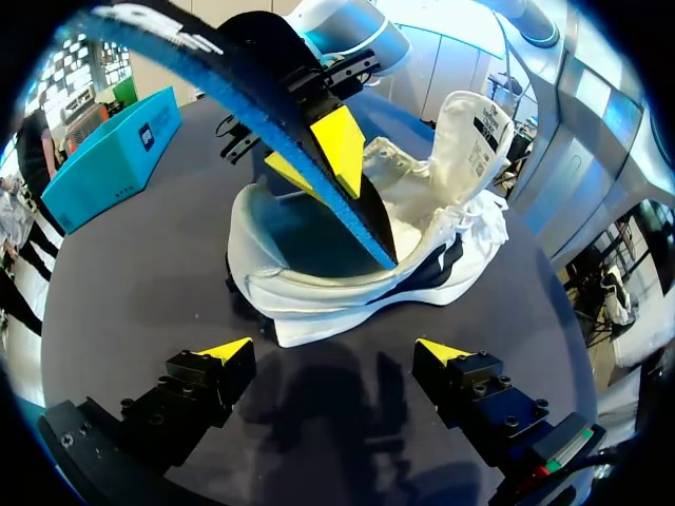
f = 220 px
Weighing the spot at (340, 176) against the spot at (204, 166) for camera distance, the nearer is the spot at (340, 176).
The straight-line distance between the spot at (396, 299) and the spot at (204, 166) is 37 cm.
The distance from the camera to the spot at (495, 280) is 22 cm.
Of the two, the spot at (246, 135) and the spot at (328, 146), the one nearest the camera is the spot at (328, 146).
The direct distance between the spot at (340, 176) and the spot at (246, 135) works out to 11 cm.
In this image, the depth of the spot at (217, 139) is roughly 37 cm.
The range from the camera to the spot at (396, 299) is 18 cm.
From the spot at (217, 139) to the spot at (328, 146) it is 43 cm.
